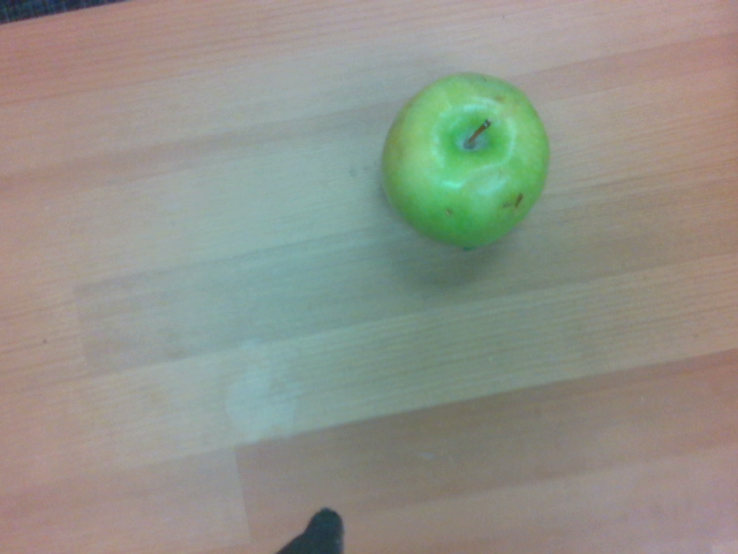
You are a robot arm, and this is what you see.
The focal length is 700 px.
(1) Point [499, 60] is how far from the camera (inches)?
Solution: 12.7 inches
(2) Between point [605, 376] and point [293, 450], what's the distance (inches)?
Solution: 5.7 inches
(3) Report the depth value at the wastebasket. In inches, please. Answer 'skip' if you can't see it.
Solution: skip
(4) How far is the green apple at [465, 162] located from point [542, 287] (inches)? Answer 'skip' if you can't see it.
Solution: 3.3 inches
